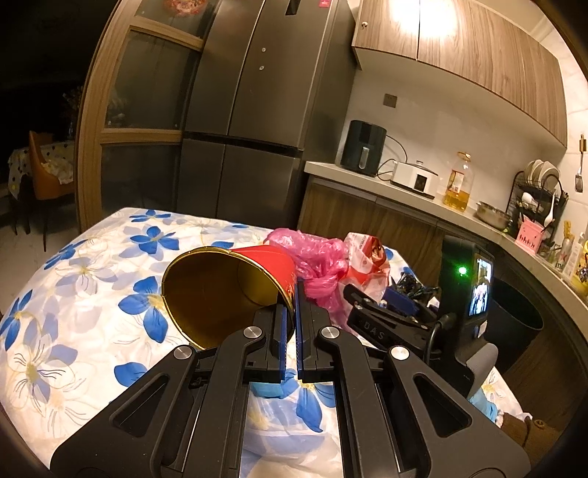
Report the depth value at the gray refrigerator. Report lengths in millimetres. 788 millimeters
